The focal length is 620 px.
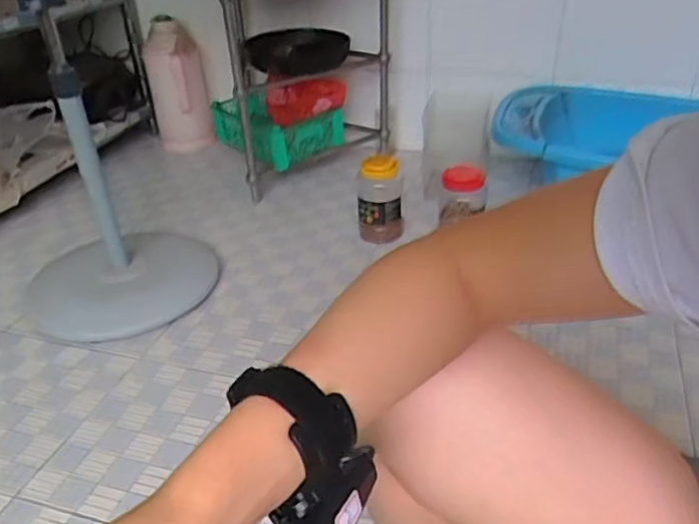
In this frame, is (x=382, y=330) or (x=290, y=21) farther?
(x=290, y=21)

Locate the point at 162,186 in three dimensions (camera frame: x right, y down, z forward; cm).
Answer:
(-52.3, -21.1, 176.0)

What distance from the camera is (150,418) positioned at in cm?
99.7

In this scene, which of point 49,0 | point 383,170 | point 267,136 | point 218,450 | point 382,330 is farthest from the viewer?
point 267,136

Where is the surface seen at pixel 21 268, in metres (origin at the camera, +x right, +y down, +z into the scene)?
(-0.729, 0.015, 1.402)

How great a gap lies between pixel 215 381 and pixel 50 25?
0.67 m

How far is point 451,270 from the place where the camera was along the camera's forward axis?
337 millimetres

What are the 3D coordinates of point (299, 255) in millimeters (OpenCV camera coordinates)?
(-114, -15, 1436)

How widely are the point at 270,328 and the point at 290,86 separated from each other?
29.34 inches

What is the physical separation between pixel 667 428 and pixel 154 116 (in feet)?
6.03

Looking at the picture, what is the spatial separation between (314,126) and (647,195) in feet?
5.28

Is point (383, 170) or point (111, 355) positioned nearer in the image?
point (111, 355)

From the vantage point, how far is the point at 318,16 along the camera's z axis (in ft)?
6.03

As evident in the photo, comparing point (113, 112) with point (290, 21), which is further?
point (113, 112)

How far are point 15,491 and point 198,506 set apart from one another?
2.651 ft

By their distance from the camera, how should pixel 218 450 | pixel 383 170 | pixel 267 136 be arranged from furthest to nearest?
pixel 267 136 > pixel 383 170 > pixel 218 450

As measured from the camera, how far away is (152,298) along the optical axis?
1.23m

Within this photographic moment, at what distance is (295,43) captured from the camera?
185.2 cm

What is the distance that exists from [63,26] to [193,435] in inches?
61.01

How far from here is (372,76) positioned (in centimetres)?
187.8

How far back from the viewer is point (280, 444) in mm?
271

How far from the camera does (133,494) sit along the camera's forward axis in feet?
2.85

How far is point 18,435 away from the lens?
3.174 ft
